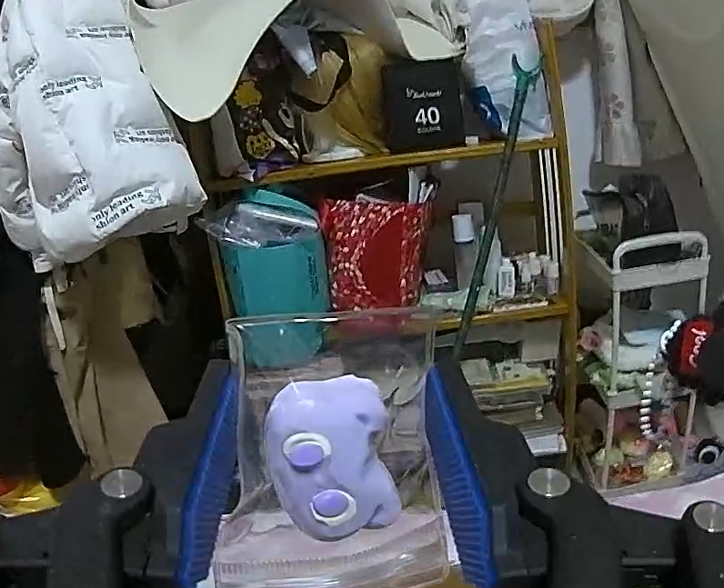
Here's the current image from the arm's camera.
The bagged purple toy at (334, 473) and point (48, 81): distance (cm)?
My estimate is 78.7cm.
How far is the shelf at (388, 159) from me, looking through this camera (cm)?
Estimated at 99.1cm.
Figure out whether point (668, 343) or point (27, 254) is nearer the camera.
It looks like point (668, 343) is nearer.
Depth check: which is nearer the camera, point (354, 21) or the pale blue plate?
I can't find the pale blue plate in this picture.
